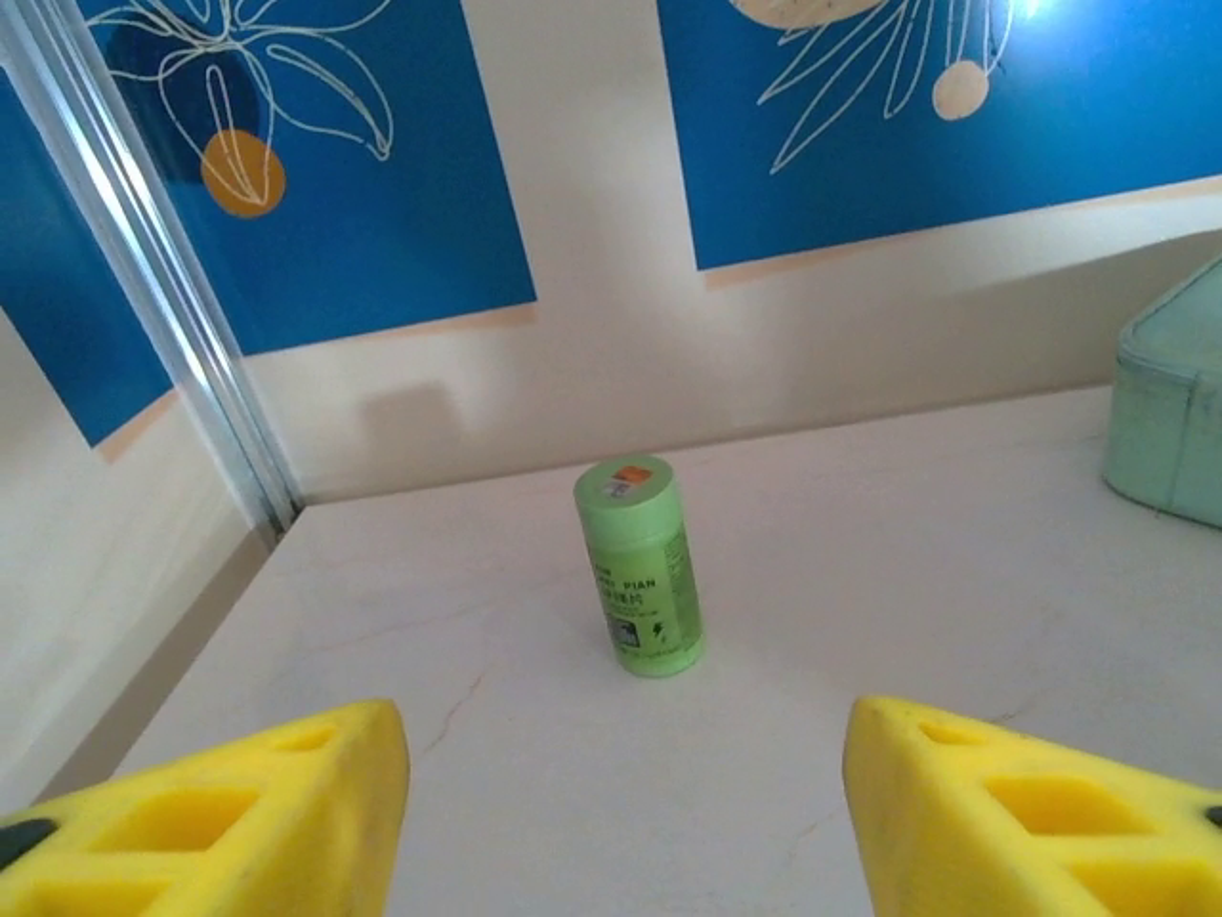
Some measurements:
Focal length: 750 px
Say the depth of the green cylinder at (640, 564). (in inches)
13.9
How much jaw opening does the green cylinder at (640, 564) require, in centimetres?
4.8
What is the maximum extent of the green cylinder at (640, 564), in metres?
0.115
